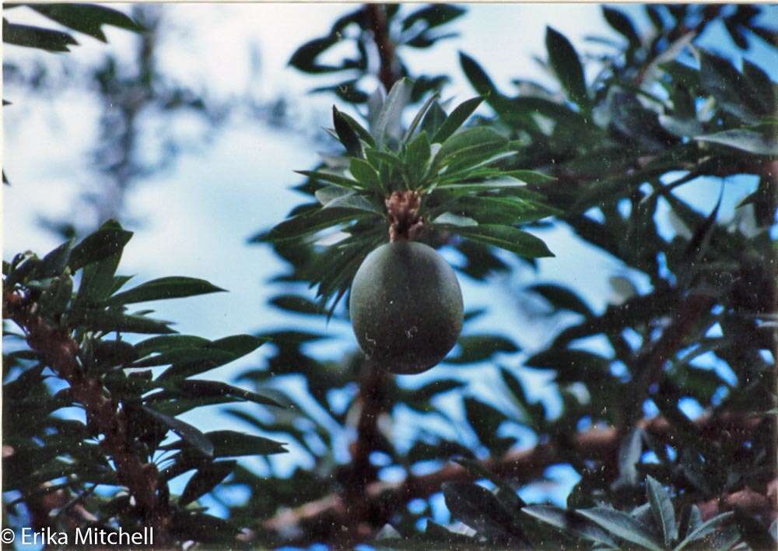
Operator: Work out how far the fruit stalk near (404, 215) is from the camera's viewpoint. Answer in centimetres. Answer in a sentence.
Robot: Relative to the camera, the fruit stalk near (404, 215) sits at a depth of 79.8 cm.
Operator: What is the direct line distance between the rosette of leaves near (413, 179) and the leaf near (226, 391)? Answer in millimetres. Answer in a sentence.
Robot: As the crow flies, the rosette of leaves near (413, 179) to the leaf near (226, 391) is 181 mm.
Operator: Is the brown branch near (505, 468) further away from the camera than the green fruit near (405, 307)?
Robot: yes
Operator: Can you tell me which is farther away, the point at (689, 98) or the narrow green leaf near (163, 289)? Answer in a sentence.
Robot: Out of the point at (689, 98) and the narrow green leaf near (163, 289), the one further from the camera is the point at (689, 98).
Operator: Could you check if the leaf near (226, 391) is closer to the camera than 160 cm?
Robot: yes
